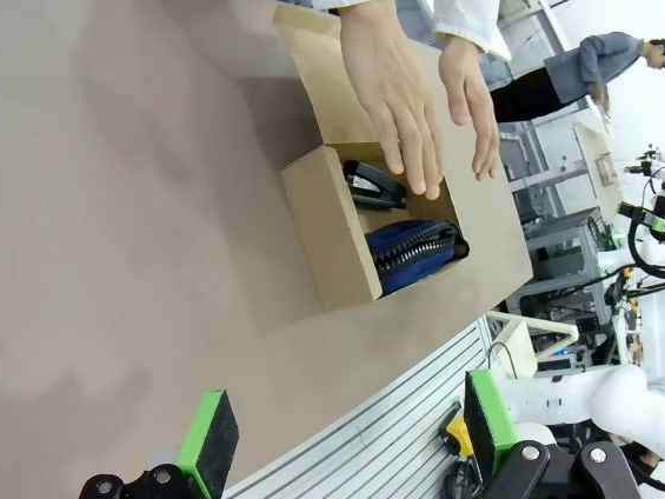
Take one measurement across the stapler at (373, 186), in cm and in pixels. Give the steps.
Physical span ≈ 5.7 cm
Edges: (372, 208), (375, 168)
Apparent span = √((375 − 372)² + (208 − 168)²) = 40 px
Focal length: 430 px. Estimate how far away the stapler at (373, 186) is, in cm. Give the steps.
Depth = focal length × physical span ÷ apparent span = 430 × 5.7 ÷ 40 = 61.3 cm
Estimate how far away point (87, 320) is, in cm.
32.3
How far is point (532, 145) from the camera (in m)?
3.633
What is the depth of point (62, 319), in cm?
30.8
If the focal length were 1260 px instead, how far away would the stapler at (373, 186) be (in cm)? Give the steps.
Depth = focal length × physical span ÷ apparent span = 1260 × 5.7 ÷ 40 = 179.6 cm
